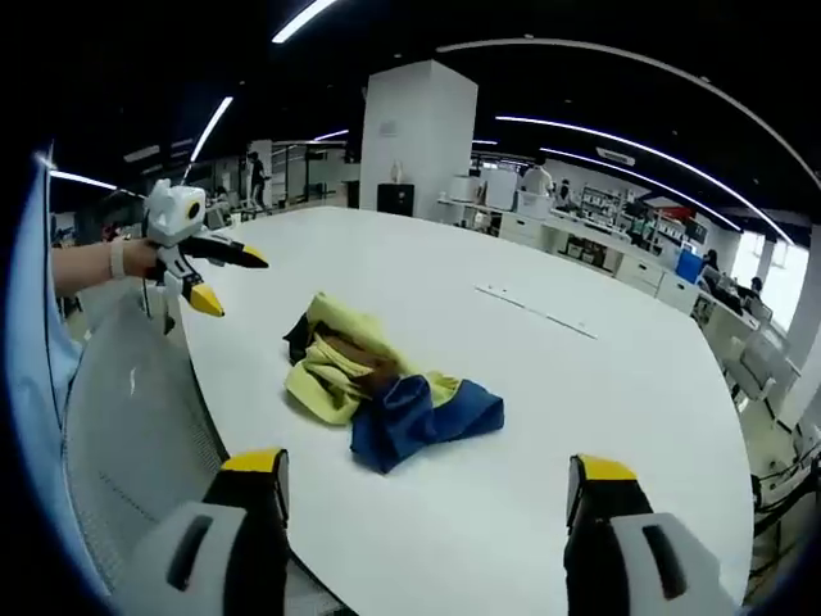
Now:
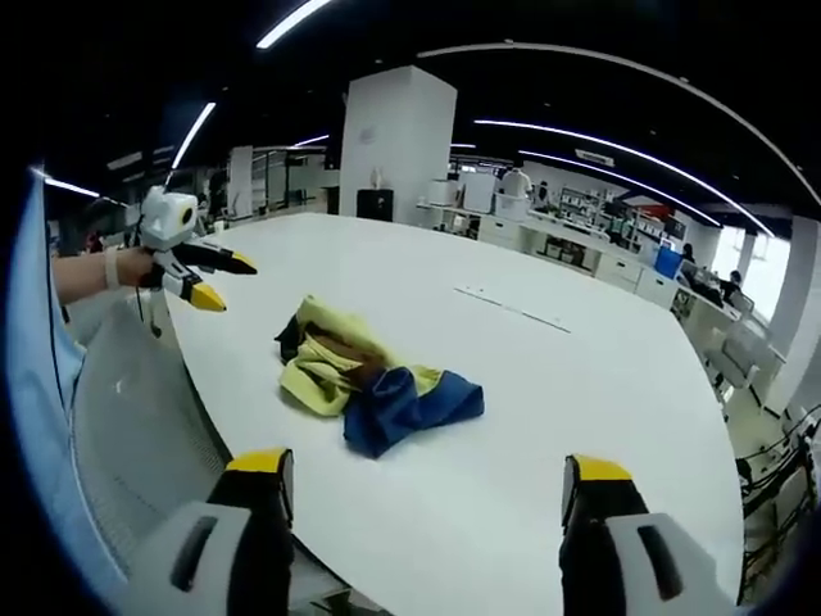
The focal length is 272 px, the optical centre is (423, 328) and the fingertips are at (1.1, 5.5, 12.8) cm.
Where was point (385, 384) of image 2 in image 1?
[398, 394]
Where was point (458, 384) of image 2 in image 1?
[477, 395]
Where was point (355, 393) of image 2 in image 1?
[366, 401]
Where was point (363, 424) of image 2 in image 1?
[372, 435]
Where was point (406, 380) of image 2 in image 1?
[421, 389]
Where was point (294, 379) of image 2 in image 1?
[301, 382]
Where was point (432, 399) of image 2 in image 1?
[449, 411]
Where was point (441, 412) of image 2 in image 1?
[458, 426]
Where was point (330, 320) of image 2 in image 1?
[341, 320]
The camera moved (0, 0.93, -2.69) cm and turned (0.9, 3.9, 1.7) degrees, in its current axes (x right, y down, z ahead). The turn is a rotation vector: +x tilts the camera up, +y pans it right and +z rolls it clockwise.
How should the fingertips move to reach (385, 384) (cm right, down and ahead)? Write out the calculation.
In image 1: (398, 394)
Lens distortion: small
With the camera's turn undone = (398, 394) rotated by (-0.9, -3.9, -1.7) degrees = (381, 400)
Disparity in y = 400 − 384 = 16 px
Pixels from centre = 400 − 328 = 72 px
Depth = (focal length × move down − pixels from centre × move ahead) / disparity = (272 × 0.93 − 72 × (-2.69)) / 16 = (252.96 − (-193.68)) / 16 = 446.64 / 16 = 27.9 cm
Right of the camera ≈ -4.0 cm
Down from the camera ≈ 5.9 cm
From the fingertips = (right, down, depth) − fingertips = (-4.0, 5.9, 27.9) − (1.1, 5.5, 12.8) = (-5.1, 0.4, 15.1) cm
Between the fingers? no
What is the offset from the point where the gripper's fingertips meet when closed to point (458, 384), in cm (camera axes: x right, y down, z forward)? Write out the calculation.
In image 1: (477, 395)
Lens distortion: too large to triangulate
Estimated depth ≈ 31.1 cm
Right of the camera = (x − centre x) × depth / focal length = (458 − 423) × 31.1 / 272 = 4.0 cm
Down from the camera = (y − centre y) × depth / focal length = (384 − 328) × 31.1 / 272 = 6.4 cm
From the fingertips = (right, down, depth) − fingertips = (4.0, 6.4, 31.1) − (1.1, 5.5, 12.8) = (2.9, 0.9, 18.3) cm
Between the fingers? no
